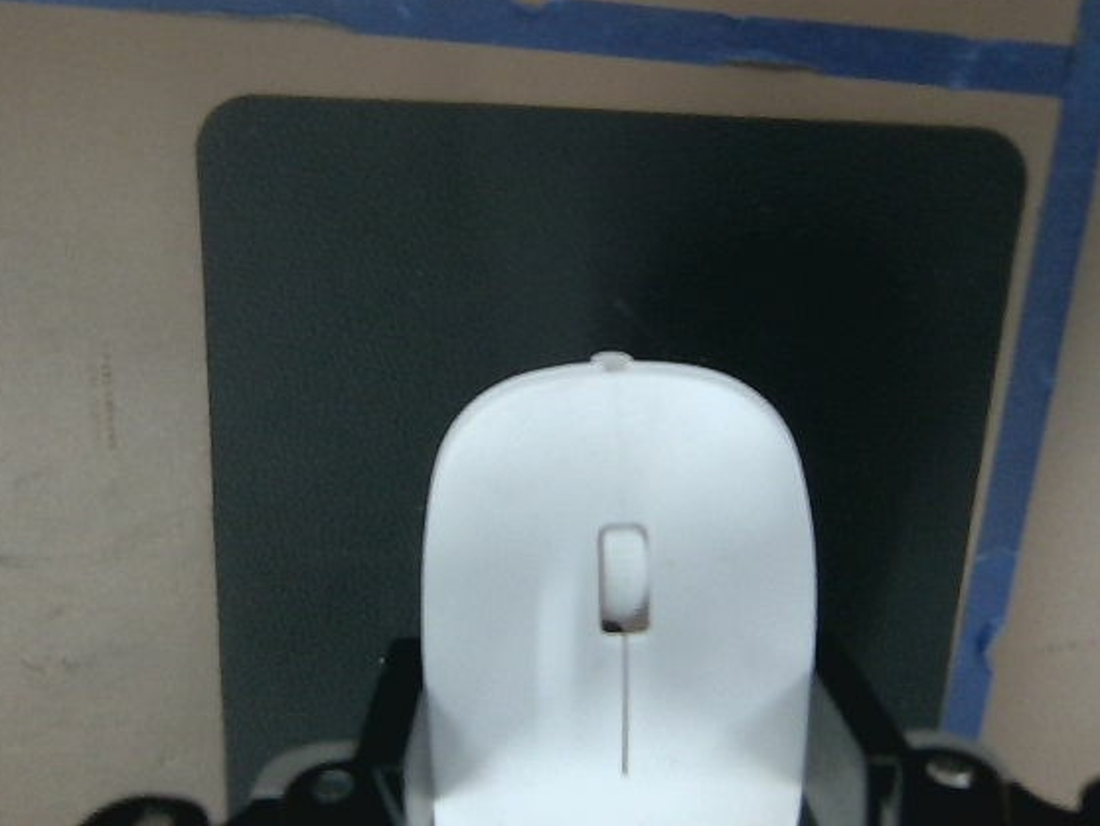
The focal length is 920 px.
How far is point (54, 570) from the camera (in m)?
0.198
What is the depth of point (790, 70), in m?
0.179
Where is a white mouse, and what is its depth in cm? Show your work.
Position in the image: (621, 587)
Edge pixels: (424, 584), (814, 605)
Apparent size = √((814 - 424)² + (605 - 584)²) = 391 px
Actual size ≈ 5.9 cm
Depth = focal length × actual size / apparent size = 920 × 5.9 / 391 = 13.9 cm
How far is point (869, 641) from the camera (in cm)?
20.8
